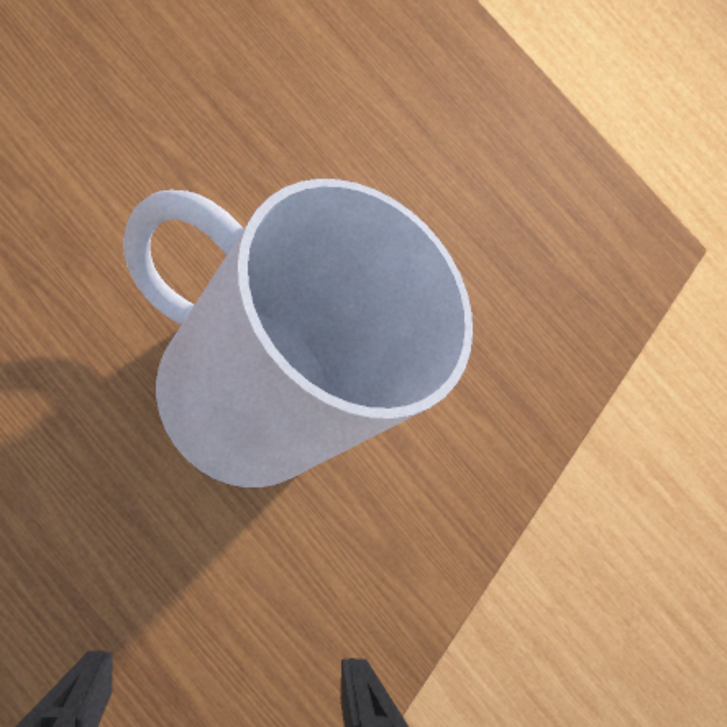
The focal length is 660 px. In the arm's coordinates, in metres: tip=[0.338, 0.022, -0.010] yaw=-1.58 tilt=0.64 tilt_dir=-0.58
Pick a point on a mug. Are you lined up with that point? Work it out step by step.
Mug: at (319, 309)
Going straight down, the gripper lands at: (153, 664)
Offset right in the image: about 0.051 m
Offset up in the image: about 0.139 m
Image right, in the arm's axes = (cos(yaw), sin(yaw)) = (cos(-1.58), sin(-1.58)) = (-0.009, -1.000)
Image up, in the arm's axes = (-sin(yaw), cos(yaw)) = (1.000, -0.009)
Move = offset right * image right + offset up * image up = 0.051 * (-0.009, -1.000) + 0.139 * (1.000, -0.009) = (0.139, -0.052) m
Goal = tip + move = (0.338, 0.022) + (0.139, -0.052) = (0.477, -0.030) m
Distance to move = sqrt(0.139^2 + (-0.052)^2) = 0.148 m
Lined up (within 0.02 m)? 0.148 >= 0.02, so no
